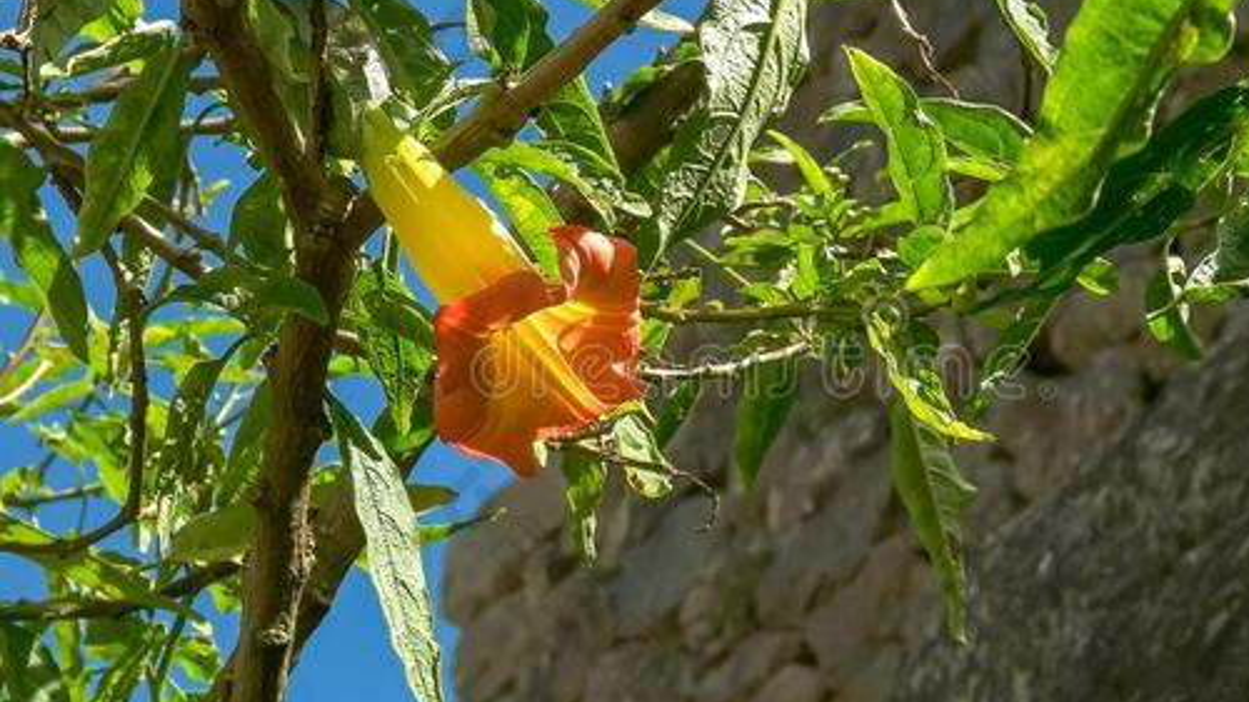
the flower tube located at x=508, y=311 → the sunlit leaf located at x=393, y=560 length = 13 centimeters
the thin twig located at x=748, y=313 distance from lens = 148 centimeters
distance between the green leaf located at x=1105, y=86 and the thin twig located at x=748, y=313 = 47 centimeters
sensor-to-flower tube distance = 130 centimeters
